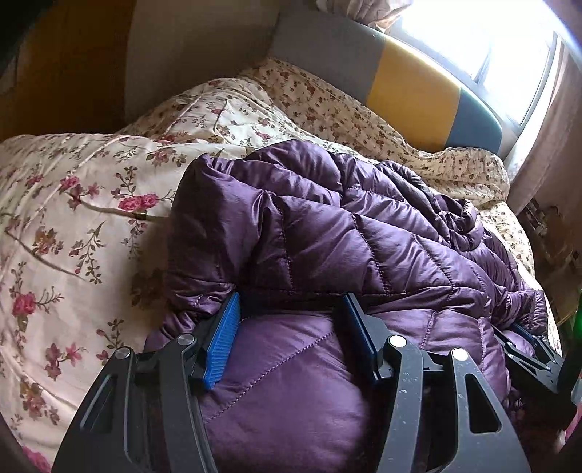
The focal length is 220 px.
- the surface at (298, 261) depth: 11.0 cm
- the surface at (263, 258) or the surface at (124, 145) nearer camera: The surface at (263, 258)
- the surface at (275, 335) depth value: 9.5 cm
